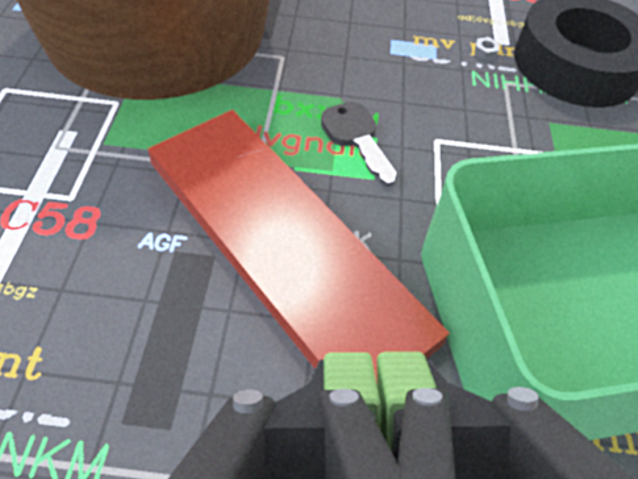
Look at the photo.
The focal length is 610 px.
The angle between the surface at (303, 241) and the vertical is 90°.
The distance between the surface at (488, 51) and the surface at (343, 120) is 3.1 inches.
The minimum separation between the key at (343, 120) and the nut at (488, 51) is 2.6 inches.
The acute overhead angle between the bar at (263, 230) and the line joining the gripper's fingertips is 52°.
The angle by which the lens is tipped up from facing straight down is 35°.
